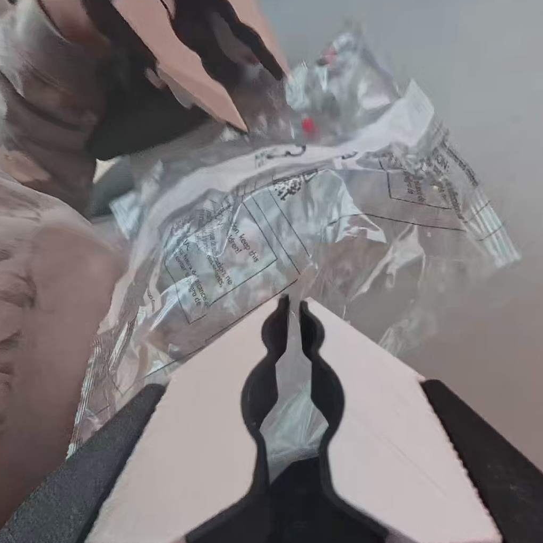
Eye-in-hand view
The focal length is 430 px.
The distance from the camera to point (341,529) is 68 millimetres.
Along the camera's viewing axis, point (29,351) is 242 millimetres out.
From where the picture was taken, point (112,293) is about 287 millimetres away.
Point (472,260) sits 193 millimetres from the camera.
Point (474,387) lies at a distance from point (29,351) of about 231 millimetres.
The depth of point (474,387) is 166 millimetres.
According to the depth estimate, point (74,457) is 75 millimetres from the camera.
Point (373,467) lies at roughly 70 millimetres from the camera.
